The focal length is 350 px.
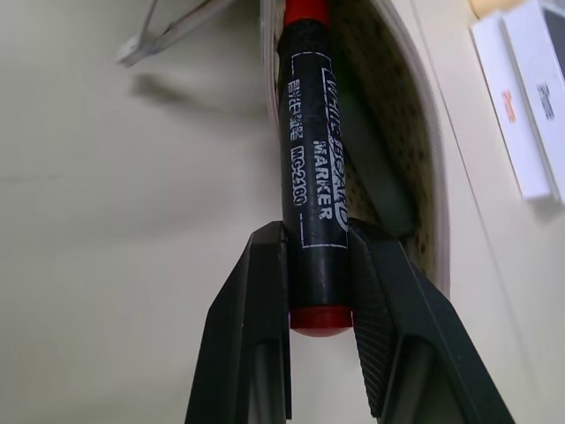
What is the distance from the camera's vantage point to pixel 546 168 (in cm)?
30.6

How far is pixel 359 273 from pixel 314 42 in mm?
76

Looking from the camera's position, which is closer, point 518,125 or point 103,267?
point 103,267

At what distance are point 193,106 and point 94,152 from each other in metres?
0.05

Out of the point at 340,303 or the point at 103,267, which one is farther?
the point at 103,267

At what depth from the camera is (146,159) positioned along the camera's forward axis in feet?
0.49

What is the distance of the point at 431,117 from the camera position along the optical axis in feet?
0.40

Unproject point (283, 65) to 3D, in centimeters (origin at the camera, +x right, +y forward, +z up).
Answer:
(0.2, 11.3, 4.8)

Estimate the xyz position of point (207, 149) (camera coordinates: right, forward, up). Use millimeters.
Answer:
(-33, 165, 30)

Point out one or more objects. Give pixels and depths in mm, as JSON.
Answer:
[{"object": "red marker", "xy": [312, 177], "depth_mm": 94}]

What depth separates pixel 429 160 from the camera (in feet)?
0.40

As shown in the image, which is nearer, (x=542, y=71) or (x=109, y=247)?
(x=109, y=247)

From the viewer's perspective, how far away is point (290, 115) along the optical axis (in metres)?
0.10

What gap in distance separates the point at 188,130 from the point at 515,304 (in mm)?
289

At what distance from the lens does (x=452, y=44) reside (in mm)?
341

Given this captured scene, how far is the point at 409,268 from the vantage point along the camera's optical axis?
0.227 feet

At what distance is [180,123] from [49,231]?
0.07m

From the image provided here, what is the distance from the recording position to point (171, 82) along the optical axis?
162 millimetres
